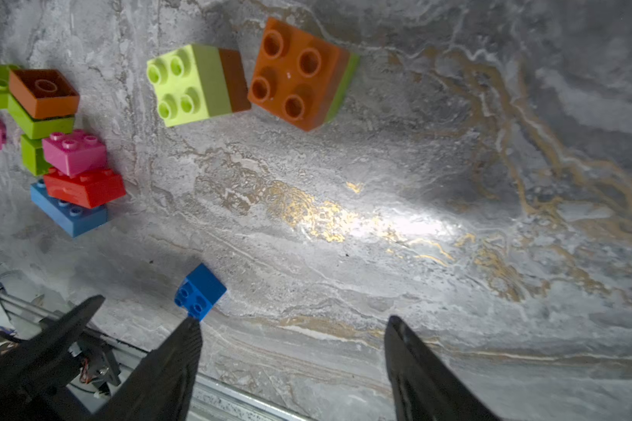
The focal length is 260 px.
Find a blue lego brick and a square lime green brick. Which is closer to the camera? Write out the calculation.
Blue lego brick: at (75, 218), depth ≈ 23.9 cm
Square lime green brick: at (186, 76), depth ≈ 12.3 cm
Depths: 12.3 < 23.9
Closer to the camera: square lime green brick
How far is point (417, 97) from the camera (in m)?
0.120
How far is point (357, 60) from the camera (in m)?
0.122
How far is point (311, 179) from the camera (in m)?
0.156
